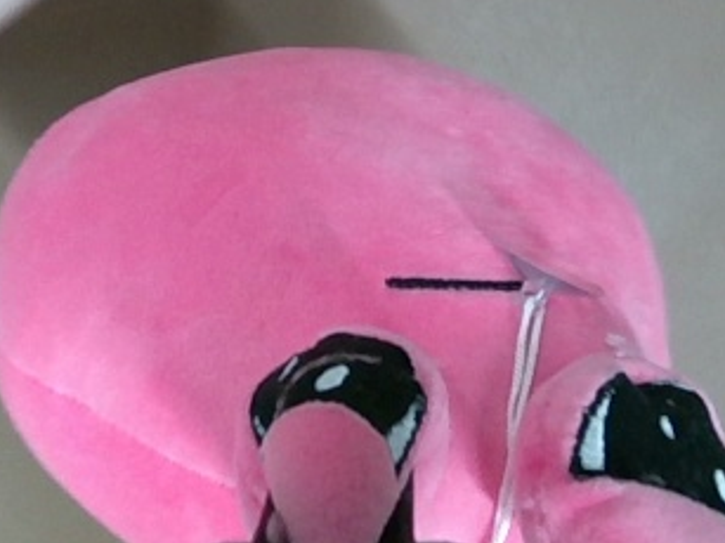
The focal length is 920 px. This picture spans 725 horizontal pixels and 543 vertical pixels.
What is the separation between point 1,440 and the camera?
533mm

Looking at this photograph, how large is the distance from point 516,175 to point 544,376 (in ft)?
0.196

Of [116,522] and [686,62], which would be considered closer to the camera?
[116,522]

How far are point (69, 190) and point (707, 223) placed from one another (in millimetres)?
373

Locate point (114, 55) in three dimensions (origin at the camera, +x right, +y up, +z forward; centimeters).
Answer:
(-12.4, 10.8, 45.3)

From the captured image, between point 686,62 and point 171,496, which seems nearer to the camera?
point 171,496

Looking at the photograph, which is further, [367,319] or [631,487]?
[367,319]

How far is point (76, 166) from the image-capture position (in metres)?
0.257

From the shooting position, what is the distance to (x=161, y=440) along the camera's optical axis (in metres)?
0.195

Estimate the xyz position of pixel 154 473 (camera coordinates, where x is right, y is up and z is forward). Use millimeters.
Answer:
(-43, -42, 198)

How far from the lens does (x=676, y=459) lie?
163mm

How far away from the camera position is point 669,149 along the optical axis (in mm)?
487

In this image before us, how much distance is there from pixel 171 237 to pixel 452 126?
0.249 feet

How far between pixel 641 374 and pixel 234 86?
0.146 meters

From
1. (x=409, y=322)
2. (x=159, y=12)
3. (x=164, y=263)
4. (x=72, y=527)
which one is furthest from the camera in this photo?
(x=72, y=527)

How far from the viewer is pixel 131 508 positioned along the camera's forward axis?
0.681ft

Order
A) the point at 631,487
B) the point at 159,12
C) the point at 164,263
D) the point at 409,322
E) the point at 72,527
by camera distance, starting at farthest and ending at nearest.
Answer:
1. the point at 72,527
2. the point at 159,12
3. the point at 164,263
4. the point at 409,322
5. the point at 631,487

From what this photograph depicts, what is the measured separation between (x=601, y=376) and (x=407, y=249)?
0.164 ft

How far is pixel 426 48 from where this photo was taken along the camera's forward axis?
460mm

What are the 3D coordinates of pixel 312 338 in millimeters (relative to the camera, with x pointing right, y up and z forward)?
(-10, -13, 185)

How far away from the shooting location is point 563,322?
18.5 centimetres

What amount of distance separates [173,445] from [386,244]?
0.060 meters

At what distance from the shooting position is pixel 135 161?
24.2cm
